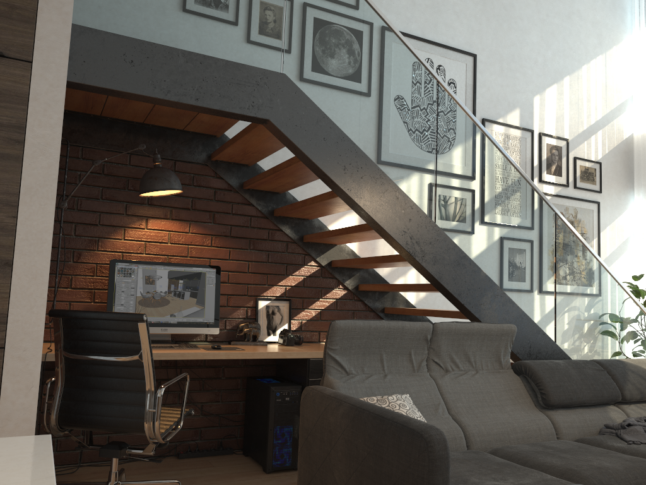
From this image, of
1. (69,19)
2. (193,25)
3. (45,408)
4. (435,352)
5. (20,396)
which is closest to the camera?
(20,396)

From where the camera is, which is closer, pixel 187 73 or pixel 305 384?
pixel 187 73

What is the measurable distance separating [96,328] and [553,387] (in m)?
2.50

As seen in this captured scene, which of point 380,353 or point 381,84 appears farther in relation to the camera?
point 381,84

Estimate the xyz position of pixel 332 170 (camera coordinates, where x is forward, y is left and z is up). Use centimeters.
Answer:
(307, -5, 40)

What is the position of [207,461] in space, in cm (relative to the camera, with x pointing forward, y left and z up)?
(365, 75, -143)

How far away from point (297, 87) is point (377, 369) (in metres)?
1.57

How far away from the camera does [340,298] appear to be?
4406 millimetres

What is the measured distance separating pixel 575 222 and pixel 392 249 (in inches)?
88.3

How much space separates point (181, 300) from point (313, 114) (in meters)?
1.52

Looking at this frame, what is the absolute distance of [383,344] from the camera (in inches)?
118

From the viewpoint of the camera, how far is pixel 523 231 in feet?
12.3

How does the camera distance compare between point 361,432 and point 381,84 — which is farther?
point 381,84

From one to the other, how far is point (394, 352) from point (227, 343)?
1369 mm

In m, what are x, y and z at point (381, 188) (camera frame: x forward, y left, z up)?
(3.21, -0.34, 0.31)

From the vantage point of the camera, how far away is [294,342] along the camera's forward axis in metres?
4.00

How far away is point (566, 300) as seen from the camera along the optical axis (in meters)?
3.90

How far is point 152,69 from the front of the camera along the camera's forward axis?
8.73ft

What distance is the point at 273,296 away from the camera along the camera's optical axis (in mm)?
4160

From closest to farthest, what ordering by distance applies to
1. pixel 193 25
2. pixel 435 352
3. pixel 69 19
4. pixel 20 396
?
pixel 20 396 < pixel 69 19 < pixel 193 25 < pixel 435 352

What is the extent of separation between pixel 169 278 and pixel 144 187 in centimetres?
62

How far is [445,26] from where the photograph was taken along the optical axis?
5.09 m

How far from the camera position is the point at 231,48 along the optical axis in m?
2.90
